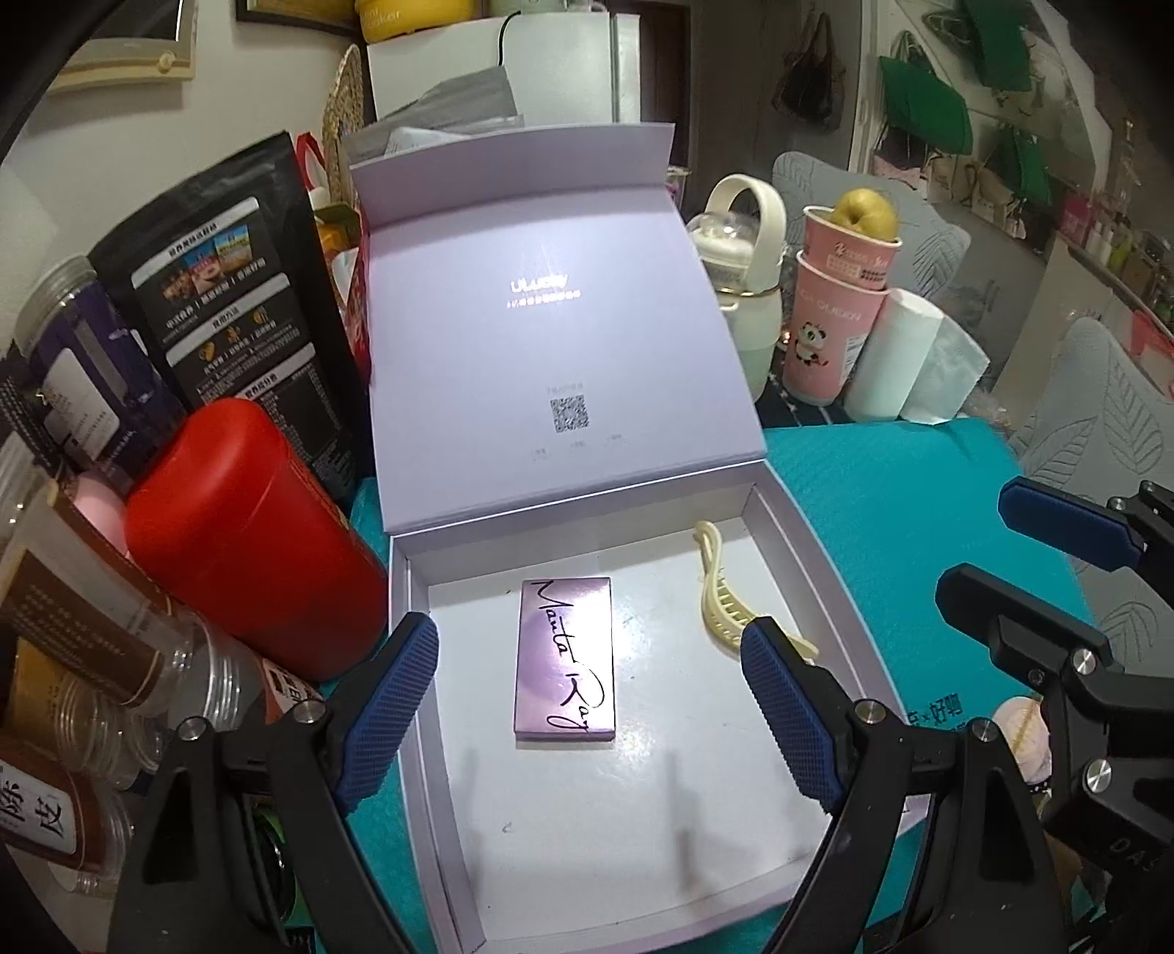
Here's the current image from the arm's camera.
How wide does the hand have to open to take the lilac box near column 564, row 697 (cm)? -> 4.9 cm
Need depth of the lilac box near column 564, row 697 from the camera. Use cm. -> 20.8 cm
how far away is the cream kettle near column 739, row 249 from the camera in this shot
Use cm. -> 26.5 cm
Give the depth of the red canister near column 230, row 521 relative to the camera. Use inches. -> 5.5 in
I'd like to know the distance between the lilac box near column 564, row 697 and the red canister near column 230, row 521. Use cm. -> 17.5 cm
